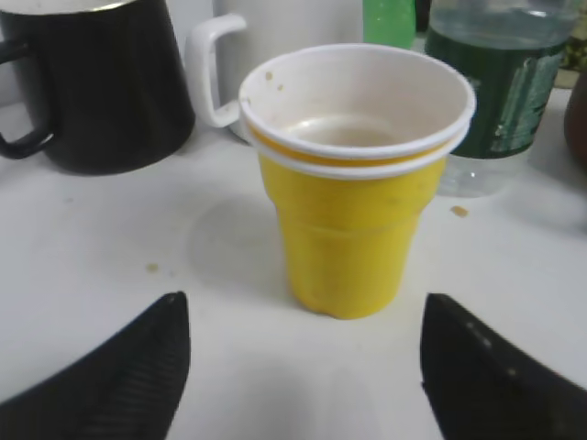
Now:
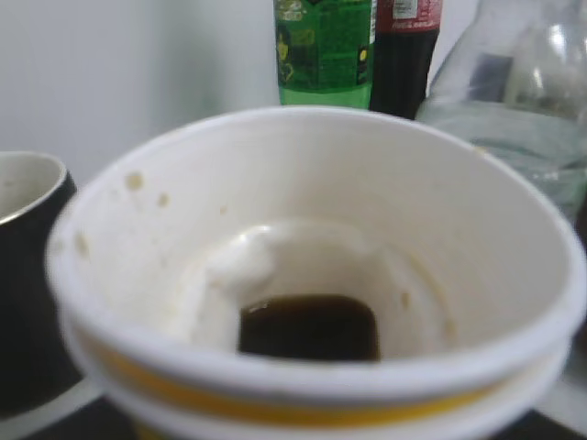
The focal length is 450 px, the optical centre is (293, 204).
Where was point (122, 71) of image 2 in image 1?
out of view
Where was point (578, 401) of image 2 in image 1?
[566, 198]
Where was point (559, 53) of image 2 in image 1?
out of view
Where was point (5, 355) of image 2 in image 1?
[112, 122]
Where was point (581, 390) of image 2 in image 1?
[571, 193]
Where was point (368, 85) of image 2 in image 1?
out of view
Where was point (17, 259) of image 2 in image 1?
[123, 42]
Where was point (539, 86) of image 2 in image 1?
out of view
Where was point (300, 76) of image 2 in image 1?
out of view
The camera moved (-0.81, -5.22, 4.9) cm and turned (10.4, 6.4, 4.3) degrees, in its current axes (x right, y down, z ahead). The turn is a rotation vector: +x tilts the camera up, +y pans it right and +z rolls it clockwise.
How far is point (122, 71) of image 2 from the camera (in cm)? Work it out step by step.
Same point in image 1: out of view, so can't triangulate
Estimated depth ≈ 30.8 cm
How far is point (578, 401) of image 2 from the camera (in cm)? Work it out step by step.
Same point in image 1: (566, 198)
Lens distortion: small
Without the rotation = (566, 198) rotated by (-10.4, -6.4, -4.3) degrees = (505, 261)
Parallax in y = 261 − 401 = -140 px
Pixels from centre = 261 − 204 = 57 px
Depth = (focal length × move down − pixels from centre × move ahead) / parallax = (450 × (-5.22) − 57 × 4.9) / (-140) = (-2349 − 279.3) / (-140) = -2628.3 / (-140) = 18.8 cm
